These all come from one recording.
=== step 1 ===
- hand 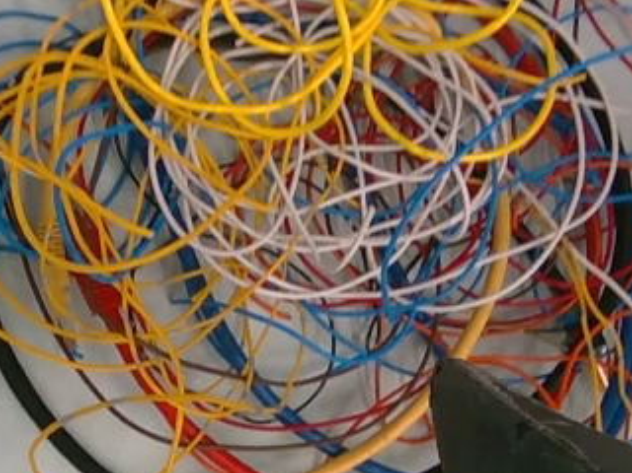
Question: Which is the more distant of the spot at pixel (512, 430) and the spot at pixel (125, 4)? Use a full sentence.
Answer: In this photo, of the spot at pixel (512, 430) and the spot at pixel (125, 4), the more distant one is the spot at pixel (125, 4).

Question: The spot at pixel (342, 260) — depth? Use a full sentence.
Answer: Measured from the camera, the spot at pixel (342, 260) is 27.0 cm away.

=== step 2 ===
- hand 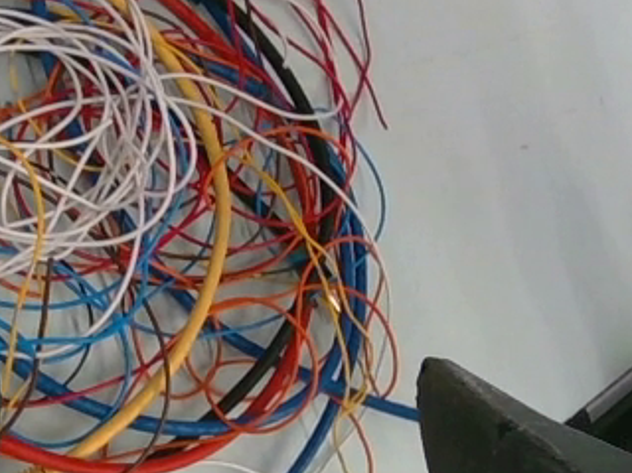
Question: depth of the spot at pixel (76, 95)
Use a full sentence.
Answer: The spot at pixel (76, 95) is at a depth of 29.8 cm.

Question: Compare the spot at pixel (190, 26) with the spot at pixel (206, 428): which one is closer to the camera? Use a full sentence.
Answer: Looking at the spot at pixel (190, 26) and the spot at pixel (206, 428), the camera sits closer to the spot at pixel (206, 428).

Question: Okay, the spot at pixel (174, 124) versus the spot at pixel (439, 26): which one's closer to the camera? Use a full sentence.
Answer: Between the spot at pixel (439, 26) and the spot at pixel (174, 124), the nearer to the camera turns out to be the spot at pixel (174, 124).

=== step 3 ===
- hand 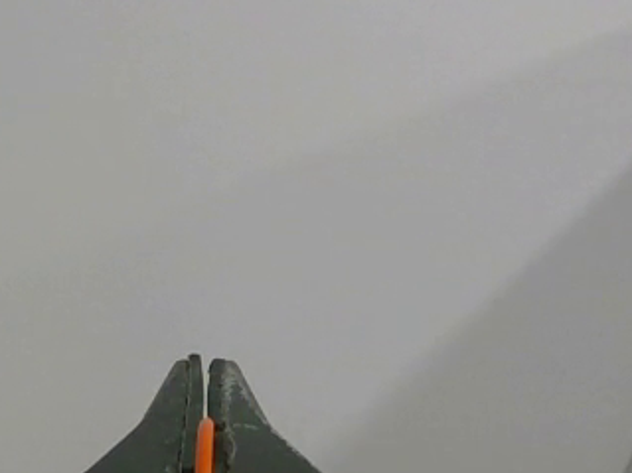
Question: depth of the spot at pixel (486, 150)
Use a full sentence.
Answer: As far as I can tell, the spot at pixel (486, 150) is 52.8 cm from the camera.

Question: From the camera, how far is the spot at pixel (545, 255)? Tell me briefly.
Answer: The spot at pixel (545, 255) sits 59.6 cm from the camera.

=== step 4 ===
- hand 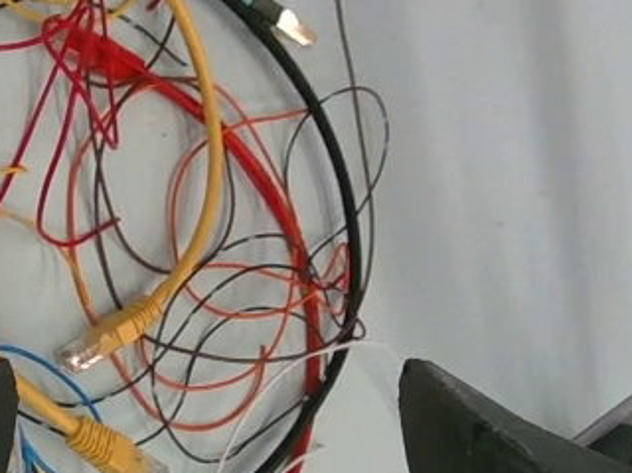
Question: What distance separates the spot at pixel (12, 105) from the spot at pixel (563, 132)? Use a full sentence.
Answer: The distance separating the spot at pixel (12, 105) and the spot at pixel (563, 132) is roughly 41.5 cm.

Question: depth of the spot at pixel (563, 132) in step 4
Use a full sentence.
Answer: Along the camera's viewing axis, the spot at pixel (563, 132) in step 4 is 57.2 cm out.

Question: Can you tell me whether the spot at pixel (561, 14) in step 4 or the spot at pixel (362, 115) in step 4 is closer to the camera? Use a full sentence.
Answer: Of the spot at pixel (561, 14) in step 4 and the spot at pixel (362, 115) in step 4, the shallower in depth is the spot at pixel (362, 115) in step 4.

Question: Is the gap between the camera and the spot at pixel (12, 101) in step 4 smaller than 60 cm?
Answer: Yes

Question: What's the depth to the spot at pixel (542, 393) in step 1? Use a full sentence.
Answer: Along the camera's viewing axis, the spot at pixel (542, 393) in step 1 is 31.3 cm out.

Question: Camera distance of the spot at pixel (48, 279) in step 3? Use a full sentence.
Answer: In camera coordinates, the spot at pixel (48, 279) in step 3 has a depth of 36.7 cm.

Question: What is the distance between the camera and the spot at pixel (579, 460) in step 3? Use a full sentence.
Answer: Along the camera's viewing axis, the spot at pixel (579, 460) in step 3 is 71.1 cm out.

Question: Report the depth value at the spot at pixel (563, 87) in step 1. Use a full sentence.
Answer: The spot at pixel (563, 87) in step 1 has a depth from the camera of 31.1 cm.

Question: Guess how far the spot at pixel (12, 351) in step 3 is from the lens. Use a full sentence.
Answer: The distance between the lens and the spot at pixel (12, 351) in step 3 is 36.5 cm.

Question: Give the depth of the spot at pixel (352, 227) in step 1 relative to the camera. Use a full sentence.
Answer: From where the picture was taken, the spot at pixel (352, 227) in step 1 is about 28.3 cm away.

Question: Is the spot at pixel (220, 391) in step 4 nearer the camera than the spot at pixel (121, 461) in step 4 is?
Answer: No

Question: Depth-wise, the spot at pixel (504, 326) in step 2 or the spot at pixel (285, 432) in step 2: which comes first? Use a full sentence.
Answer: Of the spot at pixel (285, 432) in step 2 and the spot at pixel (504, 326) in step 2, the one nearer the lens is the spot at pixel (285, 432) in step 2.

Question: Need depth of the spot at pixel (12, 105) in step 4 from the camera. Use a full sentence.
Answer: The z-distance from the camera to the spot at pixel (12, 105) in step 4 is 26.5 cm.

